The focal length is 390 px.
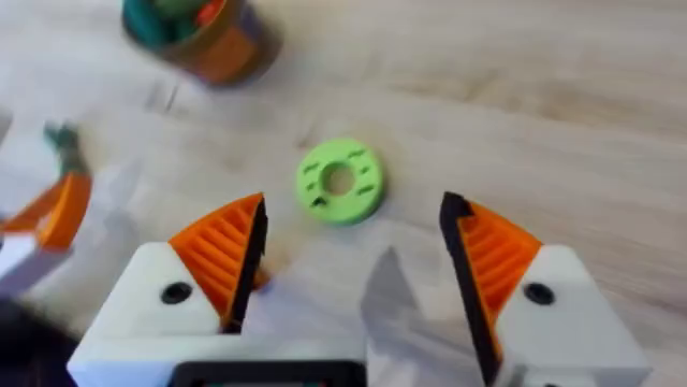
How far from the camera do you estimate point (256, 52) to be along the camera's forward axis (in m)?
0.459

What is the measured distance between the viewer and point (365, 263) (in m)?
0.374

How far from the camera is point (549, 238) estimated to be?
1.107 ft

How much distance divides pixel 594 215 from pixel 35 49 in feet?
2.599

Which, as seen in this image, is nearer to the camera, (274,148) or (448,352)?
(448,352)

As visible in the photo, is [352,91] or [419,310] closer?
[419,310]

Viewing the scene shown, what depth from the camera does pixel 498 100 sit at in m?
0.384

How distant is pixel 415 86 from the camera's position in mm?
413

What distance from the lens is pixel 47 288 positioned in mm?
475

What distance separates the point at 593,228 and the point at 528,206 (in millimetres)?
52

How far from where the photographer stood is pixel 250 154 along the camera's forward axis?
0.446 meters

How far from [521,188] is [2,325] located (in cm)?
57.2

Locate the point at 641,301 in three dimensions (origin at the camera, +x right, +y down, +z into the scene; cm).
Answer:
(22.8, 8.9, 30.5)

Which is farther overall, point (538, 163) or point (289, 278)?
point (289, 278)

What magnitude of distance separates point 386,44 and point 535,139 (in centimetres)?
18.9

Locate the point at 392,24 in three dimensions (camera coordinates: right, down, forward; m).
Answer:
(0.050, -0.185, 0.444)

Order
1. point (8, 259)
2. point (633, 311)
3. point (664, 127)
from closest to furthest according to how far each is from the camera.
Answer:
1. point (8, 259)
2. point (633, 311)
3. point (664, 127)

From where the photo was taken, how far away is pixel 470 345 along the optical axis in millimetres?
330

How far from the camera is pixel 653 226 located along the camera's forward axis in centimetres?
31.7

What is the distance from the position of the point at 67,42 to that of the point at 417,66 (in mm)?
544

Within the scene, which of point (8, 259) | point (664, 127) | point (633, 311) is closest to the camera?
point (8, 259)

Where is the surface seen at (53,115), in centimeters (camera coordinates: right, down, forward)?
(-42.2, -10.3, 56.0)

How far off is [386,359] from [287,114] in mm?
276
